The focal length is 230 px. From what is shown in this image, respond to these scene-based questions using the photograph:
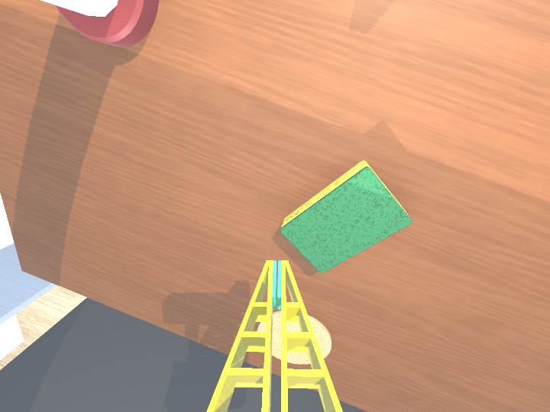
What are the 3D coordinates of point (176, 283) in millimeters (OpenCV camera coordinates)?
(-140, 109, 327)

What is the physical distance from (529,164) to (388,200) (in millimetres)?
114

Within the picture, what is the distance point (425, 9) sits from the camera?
0.525 ft

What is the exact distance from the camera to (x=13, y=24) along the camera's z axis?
0.720 ft

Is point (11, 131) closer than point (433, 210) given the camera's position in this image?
No

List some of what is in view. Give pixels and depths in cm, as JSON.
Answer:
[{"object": "sponge", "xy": [344, 219], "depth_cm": 20.8}]

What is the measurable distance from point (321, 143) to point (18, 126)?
13.56 inches

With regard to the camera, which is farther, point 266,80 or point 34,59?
point 34,59

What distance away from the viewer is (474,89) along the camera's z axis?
17.3cm

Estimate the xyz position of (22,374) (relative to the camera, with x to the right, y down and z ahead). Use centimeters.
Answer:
(-47.3, 31.6, 43.5)

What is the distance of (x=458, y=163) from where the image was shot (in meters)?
0.196

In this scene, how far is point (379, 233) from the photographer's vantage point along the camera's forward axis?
20.8cm

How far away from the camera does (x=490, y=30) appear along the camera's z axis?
0.518 feet

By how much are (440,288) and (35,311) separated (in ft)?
9.032

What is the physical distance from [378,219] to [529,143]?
0.126 metres

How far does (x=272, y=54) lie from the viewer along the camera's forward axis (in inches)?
7.43

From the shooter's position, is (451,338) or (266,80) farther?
(451,338)

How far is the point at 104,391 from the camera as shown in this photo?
1.473 feet
